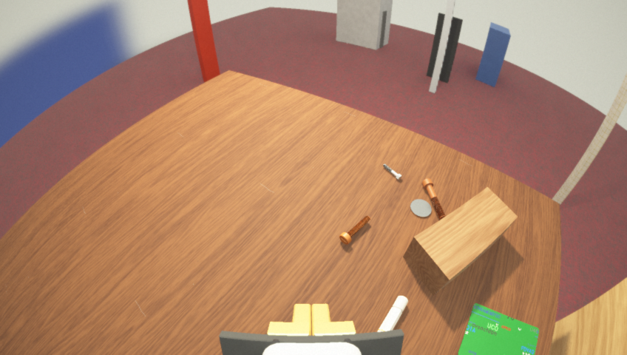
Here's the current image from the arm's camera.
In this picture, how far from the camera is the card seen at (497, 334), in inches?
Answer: About 7 inches.
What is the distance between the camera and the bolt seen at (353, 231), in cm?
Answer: About 25 centimeters.
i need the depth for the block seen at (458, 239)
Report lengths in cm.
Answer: About 21 centimeters.
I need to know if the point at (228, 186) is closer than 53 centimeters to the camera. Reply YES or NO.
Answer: YES.
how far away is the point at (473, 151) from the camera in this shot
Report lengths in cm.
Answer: About 156 centimeters.
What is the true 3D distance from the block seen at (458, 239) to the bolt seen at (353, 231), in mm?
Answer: About 99 millimeters.
